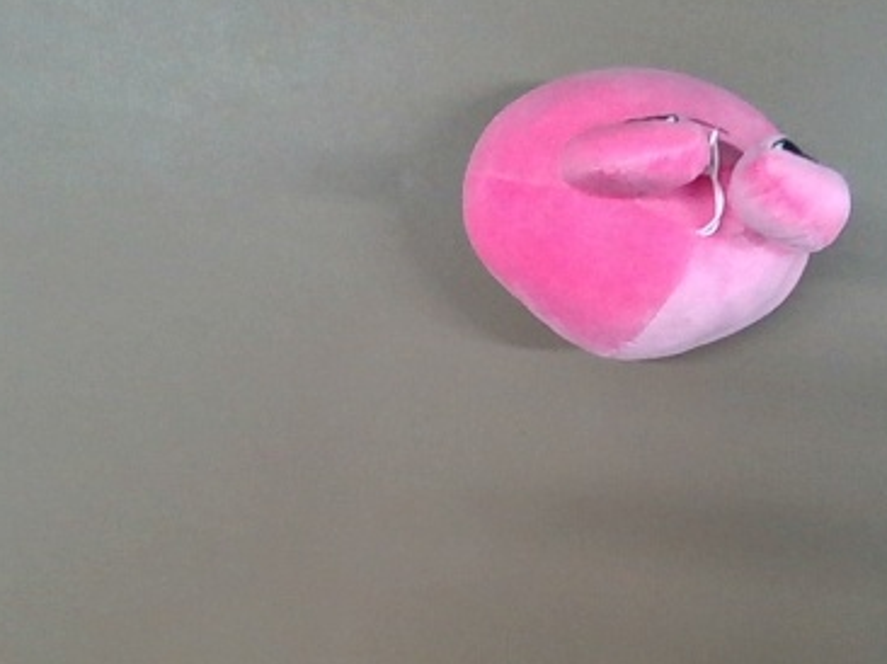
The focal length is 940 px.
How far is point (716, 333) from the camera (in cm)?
48.6
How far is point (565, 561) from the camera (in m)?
0.607
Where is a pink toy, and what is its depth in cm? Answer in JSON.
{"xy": [638, 207], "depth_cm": 42.0}
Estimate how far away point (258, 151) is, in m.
0.547
